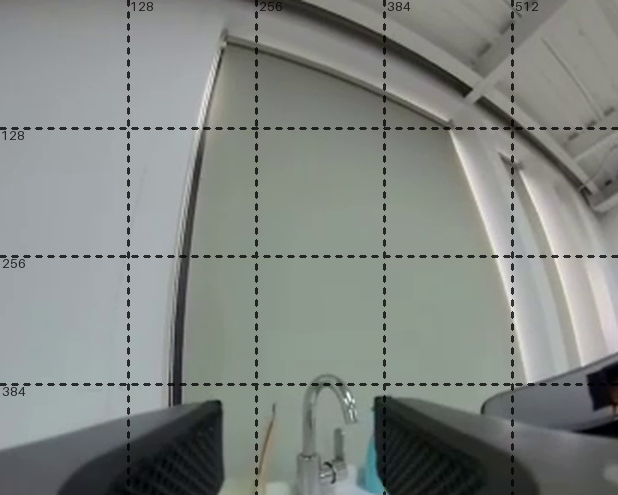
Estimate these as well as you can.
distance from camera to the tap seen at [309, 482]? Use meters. 0.404 m
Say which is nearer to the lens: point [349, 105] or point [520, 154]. Point [349, 105]
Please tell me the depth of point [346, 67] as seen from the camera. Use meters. 1.446 m
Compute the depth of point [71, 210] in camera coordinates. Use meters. 0.489 m
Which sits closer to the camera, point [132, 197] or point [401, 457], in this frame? Point [401, 457]
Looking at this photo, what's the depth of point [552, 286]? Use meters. 1.598 m
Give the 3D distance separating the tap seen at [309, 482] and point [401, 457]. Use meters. 0.487 m
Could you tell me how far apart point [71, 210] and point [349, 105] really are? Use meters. 1.318 m
